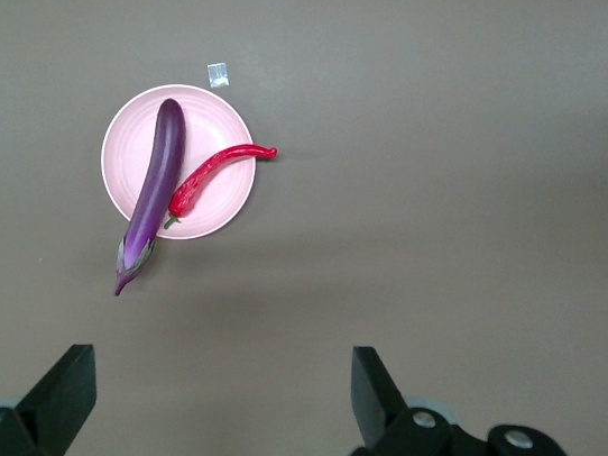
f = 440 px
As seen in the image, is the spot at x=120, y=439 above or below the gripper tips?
below
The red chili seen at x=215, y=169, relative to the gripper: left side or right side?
left
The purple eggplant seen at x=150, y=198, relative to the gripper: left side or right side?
left
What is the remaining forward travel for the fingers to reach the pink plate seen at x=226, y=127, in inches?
16.1 in
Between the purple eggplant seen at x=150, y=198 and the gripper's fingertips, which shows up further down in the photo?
the gripper's fingertips
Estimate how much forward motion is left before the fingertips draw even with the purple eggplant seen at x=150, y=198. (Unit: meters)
0.369 m
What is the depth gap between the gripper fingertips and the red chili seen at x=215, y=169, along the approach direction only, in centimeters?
39.5 cm
